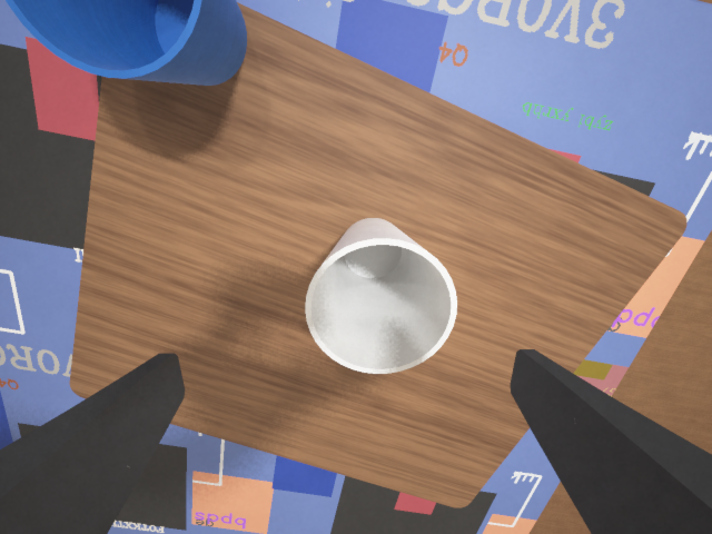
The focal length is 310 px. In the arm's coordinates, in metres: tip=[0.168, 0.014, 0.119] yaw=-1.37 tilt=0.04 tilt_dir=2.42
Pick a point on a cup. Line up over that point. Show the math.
Cup: pixel (379, 300)
Going straight down, the gripper lands at: (355, 236)
Gap right in the picture ≈ 0.018 m
Gap up in the picture ≈ -0.040 m
Picture right, in the arm's axes = (cos(yaw), sin(yaw)) = (cos(-1.37), sin(-1.37)) = (0.199, -0.980)
Picture up, in the arm's axes = (-sin(yaw), cos(yaw)) = (0.980, 0.199)
Move = gap right × picture right + gap up × picture up = 0.018 × (0.199, -0.980) + (-0.040) × (0.980, 0.199) = (-0.036, -0.026) m
New position = tip + move = (0.168, 0.014) + (-0.036, -0.026) = (0.132, -0.012) m
Distance to move = √((-0.036)² + (-0.026)²) = 0.044 m
Lined up to begin with (within 0.02 m)? 0.044 ≥ 0.02, so no
